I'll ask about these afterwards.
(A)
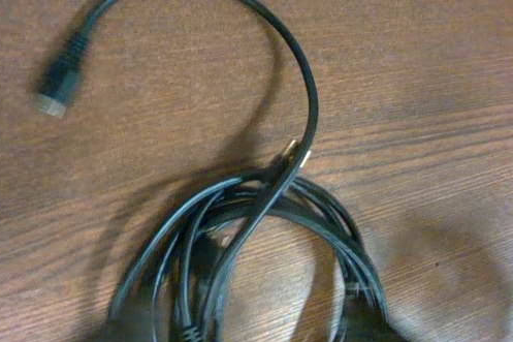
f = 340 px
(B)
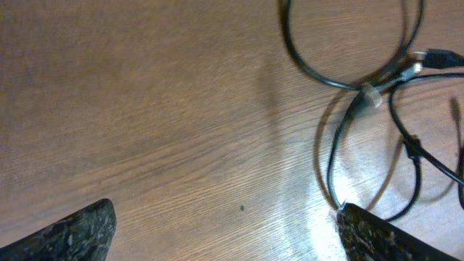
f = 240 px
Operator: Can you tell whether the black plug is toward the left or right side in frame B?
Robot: right
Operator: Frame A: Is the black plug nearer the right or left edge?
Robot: left
